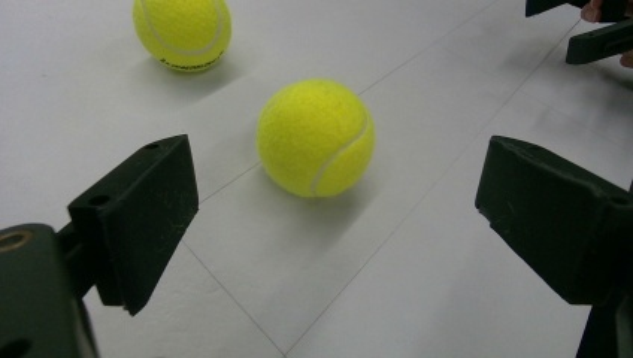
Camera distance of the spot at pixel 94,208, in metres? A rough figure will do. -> It's about 0.06 metres away.
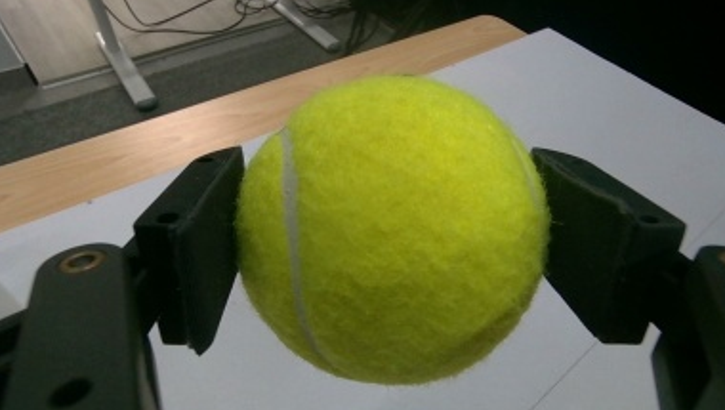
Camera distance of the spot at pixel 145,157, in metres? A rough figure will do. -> It's about 0.38 metres away.
